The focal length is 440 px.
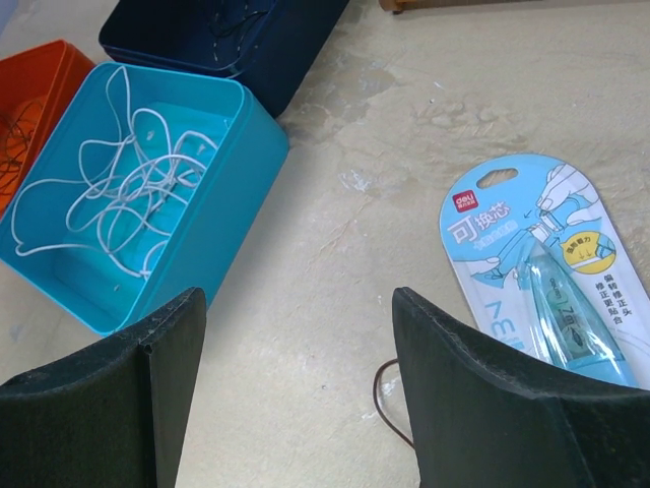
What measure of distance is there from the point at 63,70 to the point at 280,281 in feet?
0.963

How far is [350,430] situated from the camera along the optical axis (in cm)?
23.9

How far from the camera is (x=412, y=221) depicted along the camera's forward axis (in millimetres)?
269

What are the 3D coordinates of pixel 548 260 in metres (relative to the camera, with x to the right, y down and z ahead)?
(0.107, 0.008, 0.216)

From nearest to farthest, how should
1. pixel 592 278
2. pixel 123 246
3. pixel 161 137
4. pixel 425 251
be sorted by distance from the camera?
pixel 592 278 → pixel 425 251 → pixel 123 246 → pixel 161 137

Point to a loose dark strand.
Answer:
[377, 403]

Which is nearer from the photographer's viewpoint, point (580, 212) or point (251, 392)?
point (580, 212)

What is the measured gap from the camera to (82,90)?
35.8 cm

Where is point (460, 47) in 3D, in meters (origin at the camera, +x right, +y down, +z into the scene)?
(0.090, -0.131, 0.300)

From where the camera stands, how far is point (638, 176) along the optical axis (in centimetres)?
23.1

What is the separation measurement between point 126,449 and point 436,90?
0.915ft

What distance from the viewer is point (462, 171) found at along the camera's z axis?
268mm

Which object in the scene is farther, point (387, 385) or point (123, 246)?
point (123, 246)

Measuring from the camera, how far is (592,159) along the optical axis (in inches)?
9.54

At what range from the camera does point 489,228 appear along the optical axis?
248mm

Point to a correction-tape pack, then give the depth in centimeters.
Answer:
(555, 275), 21.1 centimeters

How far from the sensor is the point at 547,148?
25.4 centimetres

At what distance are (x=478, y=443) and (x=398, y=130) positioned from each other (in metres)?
0.244

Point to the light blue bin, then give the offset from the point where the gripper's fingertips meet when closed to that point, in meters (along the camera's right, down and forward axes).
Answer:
(239, 151), offset (-0.046, -0.076, 0.131)

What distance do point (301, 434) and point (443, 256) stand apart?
0.129 meters
